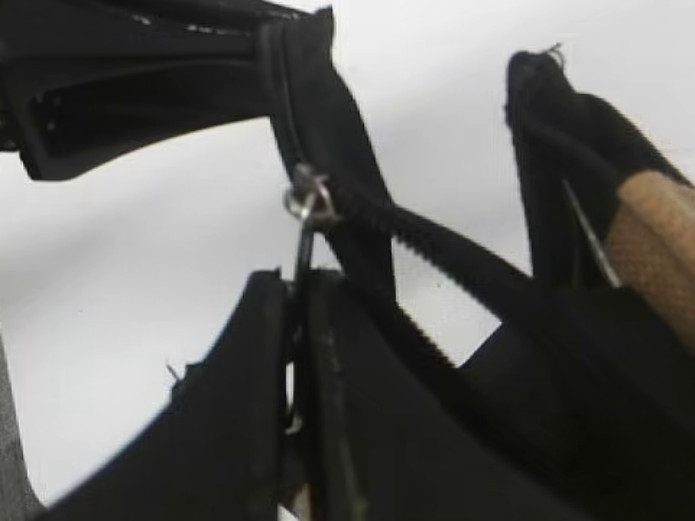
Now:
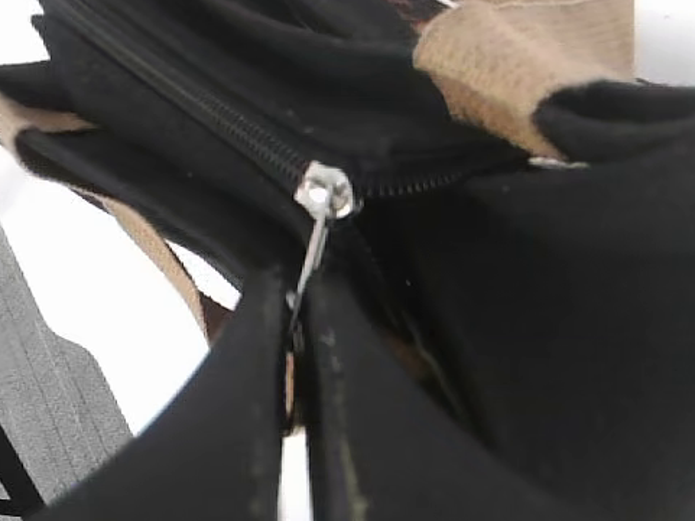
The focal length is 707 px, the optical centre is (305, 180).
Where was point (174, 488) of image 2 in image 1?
on the gripper
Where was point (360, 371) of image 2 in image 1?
on the gripper
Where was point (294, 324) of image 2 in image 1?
on the gripper
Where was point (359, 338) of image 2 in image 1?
on the gripper
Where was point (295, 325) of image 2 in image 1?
on the gripper
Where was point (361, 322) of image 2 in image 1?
on the gripper
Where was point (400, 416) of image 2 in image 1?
on the gripper
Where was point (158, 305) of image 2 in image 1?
hidden
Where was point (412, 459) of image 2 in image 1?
on the gripper
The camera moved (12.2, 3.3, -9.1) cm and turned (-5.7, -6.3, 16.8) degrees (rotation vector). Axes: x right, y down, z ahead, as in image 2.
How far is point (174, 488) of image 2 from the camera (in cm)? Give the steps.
Same point in image 1: it moves with the camera, so can't triangulate
Estimated depth ≈ 6.3 cm
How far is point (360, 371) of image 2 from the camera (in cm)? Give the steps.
Same point in image 1: it moves with the camera, so can't triangulate
Estimated depth ≈ 8.6 cm
